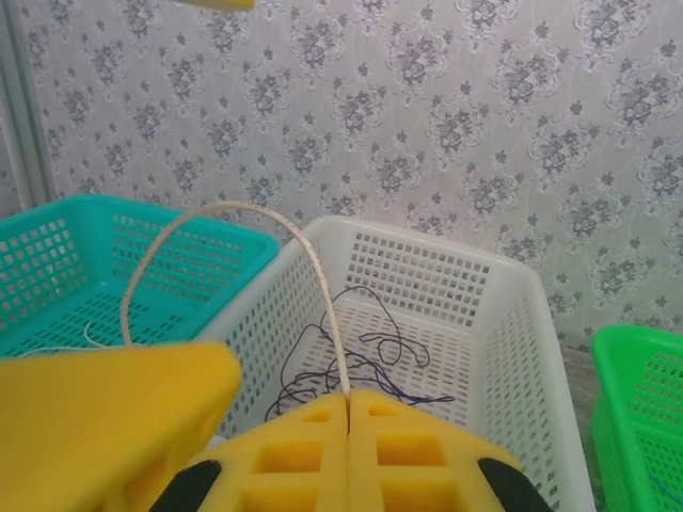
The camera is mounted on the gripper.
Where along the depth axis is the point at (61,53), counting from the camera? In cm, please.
approx. 56.3 cm
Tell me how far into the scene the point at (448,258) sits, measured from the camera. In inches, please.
approx. 19.5 in
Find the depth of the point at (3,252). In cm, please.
approx. 39.6 cm
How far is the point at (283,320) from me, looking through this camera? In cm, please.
approx. 41.0 cm
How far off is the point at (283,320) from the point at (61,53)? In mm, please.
approx. 495 mm
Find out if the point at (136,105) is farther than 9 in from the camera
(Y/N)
Y
